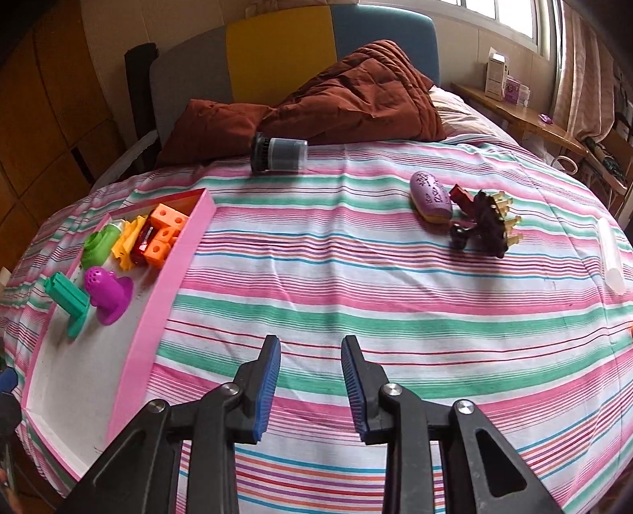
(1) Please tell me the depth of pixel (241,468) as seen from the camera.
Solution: 0.100 meters
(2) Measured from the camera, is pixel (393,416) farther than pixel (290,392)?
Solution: No
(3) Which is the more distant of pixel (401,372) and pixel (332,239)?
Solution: Pixel (332,239)
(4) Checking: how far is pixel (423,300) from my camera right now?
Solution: 0.174 meters
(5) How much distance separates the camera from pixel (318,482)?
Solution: 0.094 meters
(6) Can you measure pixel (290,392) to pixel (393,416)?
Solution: 0.088 meters
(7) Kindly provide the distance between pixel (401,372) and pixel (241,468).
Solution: 0.117 meters
